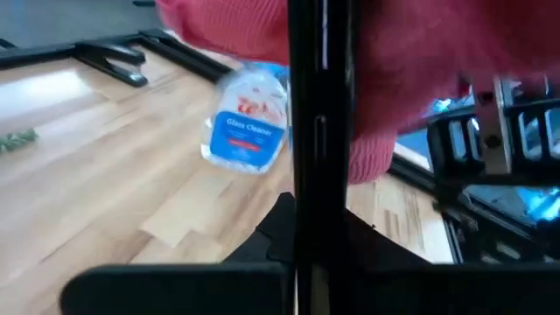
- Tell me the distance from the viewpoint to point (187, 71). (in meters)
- Roughly 0.624 meters.
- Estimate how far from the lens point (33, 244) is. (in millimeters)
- About 250 millimeters.
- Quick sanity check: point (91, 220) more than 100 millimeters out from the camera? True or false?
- true
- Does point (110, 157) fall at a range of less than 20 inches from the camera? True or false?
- true
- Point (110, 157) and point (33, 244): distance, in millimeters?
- Just about 136 millimeters.
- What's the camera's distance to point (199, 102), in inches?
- Close to 21.4 inches.
